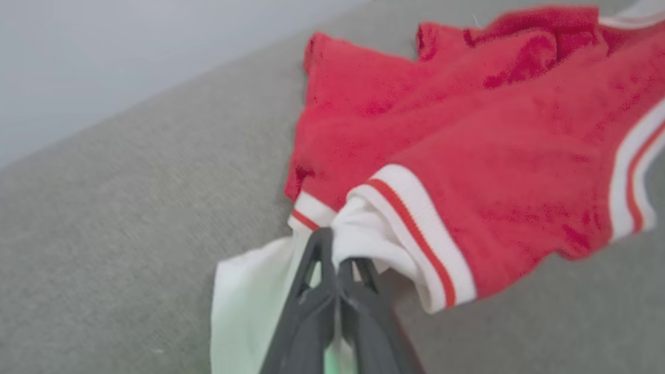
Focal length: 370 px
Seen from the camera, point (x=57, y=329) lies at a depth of 198 mm.
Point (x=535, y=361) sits 195 mm from the camera.
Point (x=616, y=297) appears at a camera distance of 224 mm.
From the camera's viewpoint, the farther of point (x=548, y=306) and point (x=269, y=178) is point (x=269, y=178).
